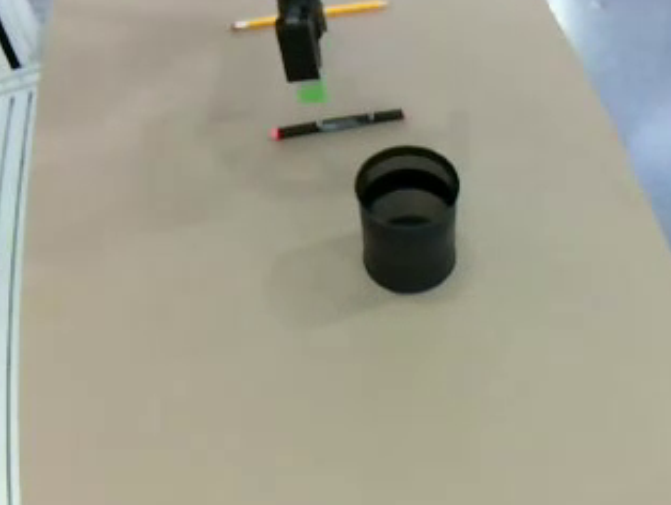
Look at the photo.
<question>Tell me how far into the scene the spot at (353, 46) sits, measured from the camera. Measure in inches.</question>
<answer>The camera is 33.3 in from the spot at (353, 46).</answer>
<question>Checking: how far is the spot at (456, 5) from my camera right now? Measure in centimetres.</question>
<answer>87.5 cm or so.</answer>
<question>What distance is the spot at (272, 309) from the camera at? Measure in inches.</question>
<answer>Around 26.3 in.</answer>
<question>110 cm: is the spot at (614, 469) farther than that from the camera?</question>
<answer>Nope.</answer>
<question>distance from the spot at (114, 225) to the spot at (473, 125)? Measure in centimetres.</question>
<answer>Approximately 36.6 cm.</answer>
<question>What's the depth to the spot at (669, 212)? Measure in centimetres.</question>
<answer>About 184.1 cm.</answer>
